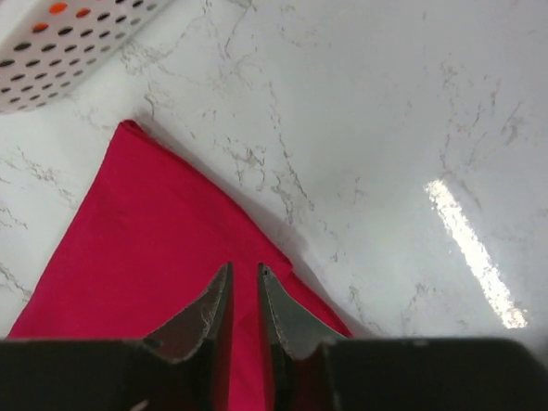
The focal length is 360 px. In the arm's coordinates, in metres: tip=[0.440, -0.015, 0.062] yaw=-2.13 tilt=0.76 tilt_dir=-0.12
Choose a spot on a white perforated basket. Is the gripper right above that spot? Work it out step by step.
White perforated basket: pixel (35, 48)
Spot straight below the gripper: (273, 251)
Offset right in the picture ~ -0.083 m
Offset up in the picture ~ 0.091 m
Picture right, in the arm's axes = (cos(yaw), sin(yaw)) = (cos(-2.13), sin(-2.13)) = (-0.531, -0.848)
Picture up, in the arm's axes = (-sin(yaw), cos(yaw)) = (0.848, -0.531)
Move = offset right * picture right + offset up * picture up = -0.083 * (-0.531, -0.848) + 0.091 * (0.848, -0.531) = (0.121, 0.022) m
Target = tip + move = (0.440, -0.015) + (0.121, 0.022) = (0.561, 0.007) m
Distance to move = sqrt(0.121**2 + 0.022**2) = 0.123 m
Lined up (within 0.02 m)? 0.123 >= 0.02, so no
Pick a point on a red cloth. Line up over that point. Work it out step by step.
Red cloth: pixel (153, 231)
Spot straight below the gripper: (273, 251)
Offset right in the picture ~ -0.076 m
Offset up in the picture ~ 0.003 m
Picture right, in the arm's axes = (cos(yaw), sin(yaw)) = (cos(-2.13), sin(-2.13)) = (-0.531, -0.848)
Picture up, in the arm's axes = (-sin(yaw), cos(yaw)) = (0.848, -0.531)
Move = offset right * picture right + offset up * picture up = -0.076 * (-0.531, -0.848) + 0.003 * (0.848, -0.531) = (0.043, 0.063) m
Target = tip + move = (0.440, -0.015) + (0.043, 0.063) = (0.483, 0.048) m
Distance to move = sqrt(0.043**2 + 0.063**2) = 0.076 m
Lined up already (within 0.02 m)? 0.076 >= 0.02, so no
